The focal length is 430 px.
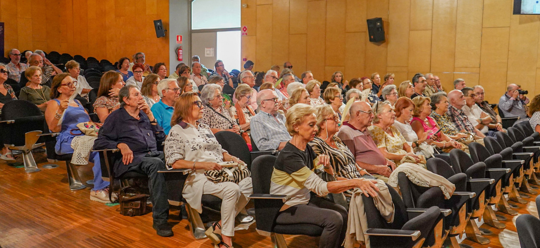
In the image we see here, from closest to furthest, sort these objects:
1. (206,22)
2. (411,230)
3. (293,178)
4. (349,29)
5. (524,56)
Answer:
1. (411,230)
2. (293,178)
3. (524,56)
4. (349,29)
5. (206,22)

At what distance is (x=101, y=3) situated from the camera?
43.4 feet

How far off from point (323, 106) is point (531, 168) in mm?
3029

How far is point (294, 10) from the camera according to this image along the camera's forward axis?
10.8 metres

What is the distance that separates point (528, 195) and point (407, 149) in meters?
1.78

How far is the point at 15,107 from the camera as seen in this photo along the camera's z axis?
4.78 metres

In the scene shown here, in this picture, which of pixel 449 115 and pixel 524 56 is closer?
pixel 449 115

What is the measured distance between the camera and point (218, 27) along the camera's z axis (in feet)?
39.7

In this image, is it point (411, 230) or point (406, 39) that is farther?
point (406, 39)

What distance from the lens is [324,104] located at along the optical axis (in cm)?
307

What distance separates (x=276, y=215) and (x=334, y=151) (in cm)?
71

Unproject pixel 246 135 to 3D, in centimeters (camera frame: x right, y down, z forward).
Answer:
(-25, 12, 452)

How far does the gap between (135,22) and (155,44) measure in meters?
1.06

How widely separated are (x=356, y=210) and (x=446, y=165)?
989 mm

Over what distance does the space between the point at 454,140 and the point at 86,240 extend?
13.0 ft

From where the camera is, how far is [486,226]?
361cm

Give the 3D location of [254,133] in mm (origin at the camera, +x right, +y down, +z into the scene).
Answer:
(-138, 82, 3775)

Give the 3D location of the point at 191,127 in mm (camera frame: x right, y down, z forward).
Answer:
(-568, 28, 3076)

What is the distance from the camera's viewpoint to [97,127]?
13.6 ft

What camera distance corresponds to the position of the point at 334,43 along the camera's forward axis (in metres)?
10.4

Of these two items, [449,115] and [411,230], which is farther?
[449,115]

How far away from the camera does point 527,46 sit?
8586 mm

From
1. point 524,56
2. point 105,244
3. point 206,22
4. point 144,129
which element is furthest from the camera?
point 206,22
